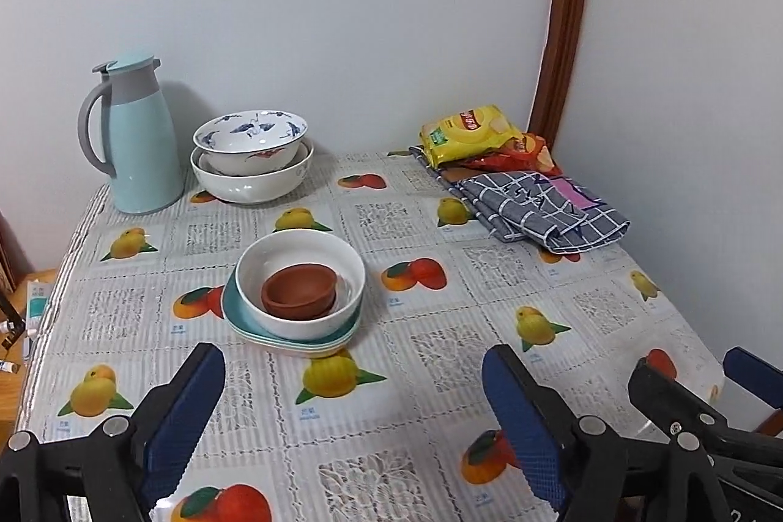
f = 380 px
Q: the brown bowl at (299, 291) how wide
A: around 72 millimetres
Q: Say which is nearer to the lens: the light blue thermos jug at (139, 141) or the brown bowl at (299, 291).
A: the brown bowl
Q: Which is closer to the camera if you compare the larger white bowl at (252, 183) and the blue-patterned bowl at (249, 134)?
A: the larger white bowl
